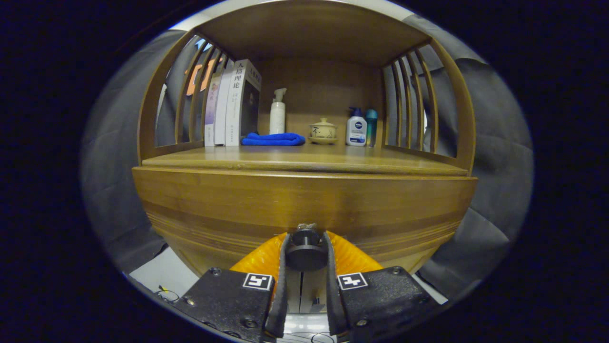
sensor-to-small lidded ceramic cup seen at (323, 131) distance (cm)	39.6
distant one of the white-and-blue pump bottle seen at (356, 127), the folded blue cloth seen at (274, 139)	white-and-blue pump bottle
farther item, the surface at (378, 189) vs the white pump bottle seen at (277, 113)	white pump bottle seen at (277, 113)
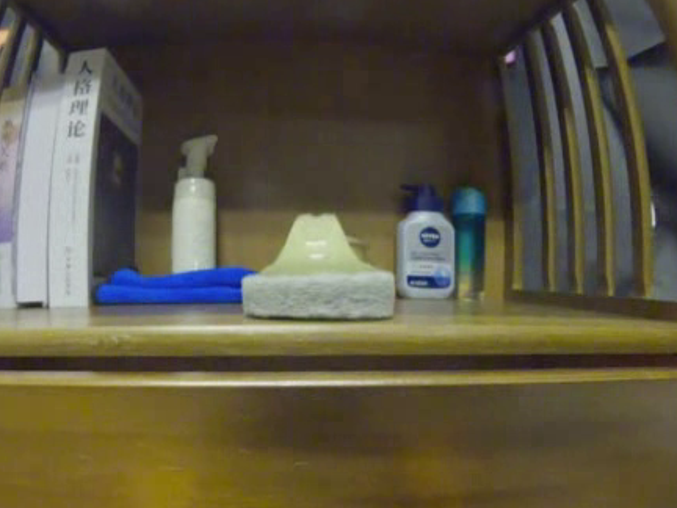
sensor-to-folded blue cloth seen at (173, 281) distance (cm)	39.4
distant one of the surface at (536, 154), the wooden bench seen at (278, 334)	surface at (536, 154)
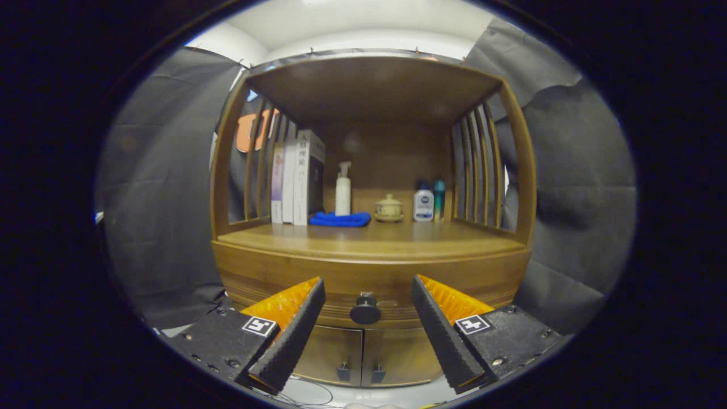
sensor-to-counter seen at (369, 241) distance (cm)	30.2
